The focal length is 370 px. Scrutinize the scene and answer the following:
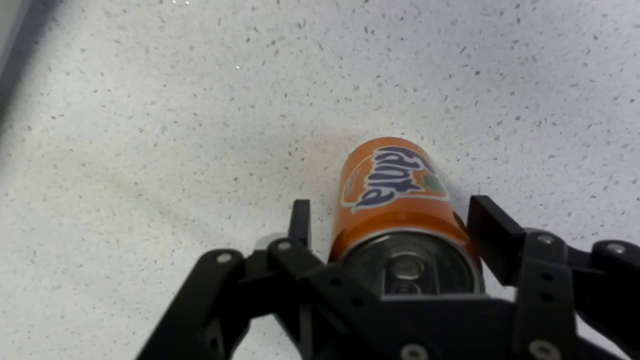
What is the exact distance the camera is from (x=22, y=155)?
244 mm

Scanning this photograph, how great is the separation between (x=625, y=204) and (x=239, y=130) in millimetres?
229

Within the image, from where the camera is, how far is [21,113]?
23.2 centimetres

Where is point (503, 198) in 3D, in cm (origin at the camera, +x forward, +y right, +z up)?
(21.9, 10.8, -1.1)

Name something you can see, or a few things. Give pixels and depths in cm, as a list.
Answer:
- dark lid [409, 259]: 13.2 cm

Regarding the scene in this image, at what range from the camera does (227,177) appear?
0.766ft

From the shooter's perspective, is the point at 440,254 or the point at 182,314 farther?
the point at 440,254

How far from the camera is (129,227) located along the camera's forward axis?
25.7 centimetres

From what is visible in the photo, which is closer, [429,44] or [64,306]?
[429,44]

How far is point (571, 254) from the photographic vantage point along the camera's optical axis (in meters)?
0.121

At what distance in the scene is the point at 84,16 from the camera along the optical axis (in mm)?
205

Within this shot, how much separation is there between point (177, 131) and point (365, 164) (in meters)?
0.121

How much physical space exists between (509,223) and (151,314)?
26.8cm

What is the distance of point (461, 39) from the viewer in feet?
0.620

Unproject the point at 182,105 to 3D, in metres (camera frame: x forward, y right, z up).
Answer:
(0.219, -0.084, 0.045)

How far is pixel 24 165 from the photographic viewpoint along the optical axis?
247 millimetres

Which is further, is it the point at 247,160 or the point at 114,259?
the point at 114,259

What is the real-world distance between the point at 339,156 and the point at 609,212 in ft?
0.529
